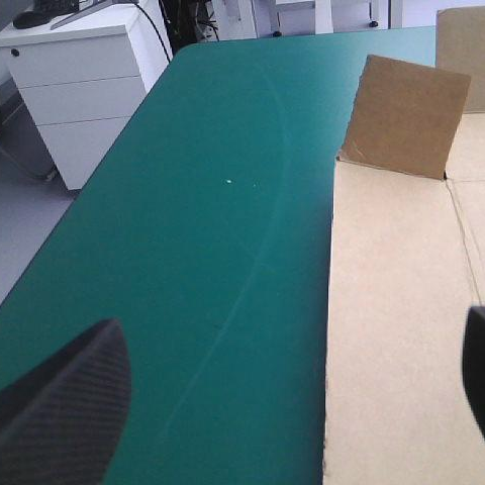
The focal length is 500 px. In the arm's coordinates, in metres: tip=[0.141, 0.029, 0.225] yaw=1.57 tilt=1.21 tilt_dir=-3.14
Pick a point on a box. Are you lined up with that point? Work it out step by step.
Box: at (424, 333)
Going straight down, the gripper lands: below the picture
Offset right in the picture ~ 0.081 m
Offset up in the picture ~ 0.122 m
Picture right, in the arm's axes = (cos(yaw), sin(yaw)) = (cos(1.57), sin(1.57)) = (0.001, 1.000)
Picture up, in the arm's axes = (-sin(yaw), cos(yaw)) = (-1.000, 0.001)
Move = offset right * picture right + offset up * picture up = 0.081 * (0.001, 1.000) + 0.122 * (-1.000, 0.001) = (-0.122, 0.081) m
Goal = tip + move = (0.141, 0.029) + (-0.122, 0.081) = (0.019, 0.110) m
Length of the move = sqrt((-0.122)**2 + 0.081**2) = 0.146 m
Lined up (within 0.02 m)? 0.146 >= 0.02, so no
